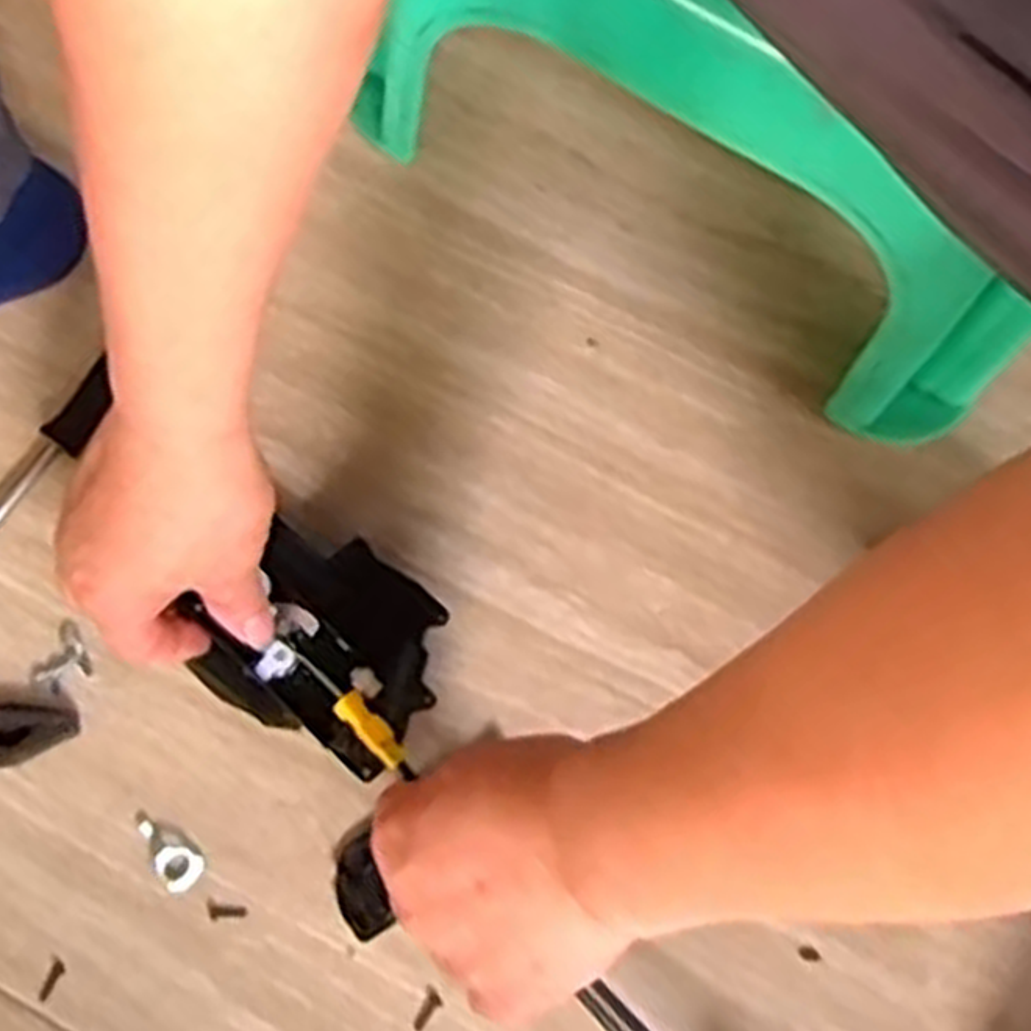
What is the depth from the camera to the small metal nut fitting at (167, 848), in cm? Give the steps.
Opposite edges: (136, 815), (200, 879)
True size across the line of sight ≈ 4.0 cm
Size in the image = √((200 - 136)² + (879 - 815)²) = 91 px
Focal length ≈ 1250 px
Depth = focal length · true size / size in the image = 1250 · 4.0 / 91 = 54.9 cm
